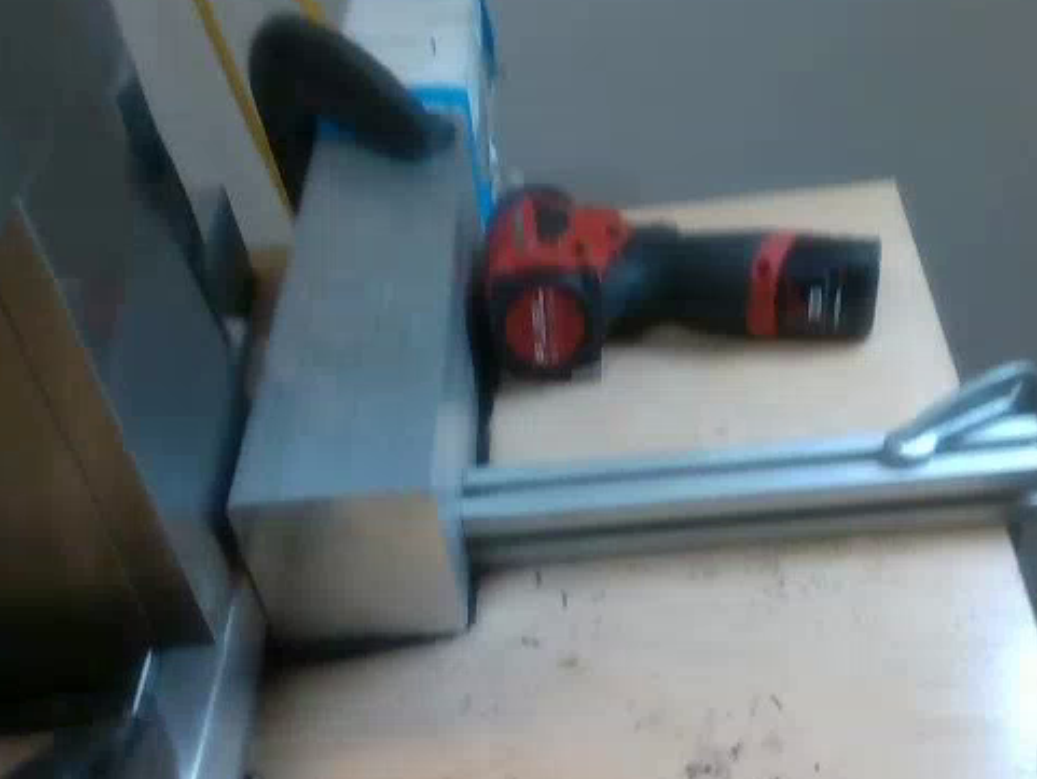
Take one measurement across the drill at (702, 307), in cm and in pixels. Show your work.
True size ≈ 18.8 cm
Opposite edges: (480, 273), (868, 333)
Size in the image = sqrt((868 - 480)^2 + (333 - 273)^2) = 393 px
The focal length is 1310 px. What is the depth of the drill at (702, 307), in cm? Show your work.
Distance from the camera = focal length * true size / size in the image = 1310 * 18.8 / 393 = 62.7 cm
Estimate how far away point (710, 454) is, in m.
0.554
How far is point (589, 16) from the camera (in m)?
1.160
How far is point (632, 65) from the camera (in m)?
1.192
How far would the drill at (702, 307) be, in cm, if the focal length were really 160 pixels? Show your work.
Distance from the camera = focal length * true size / size in the image = 160 * 18.8 / 393 = 7.7 cm
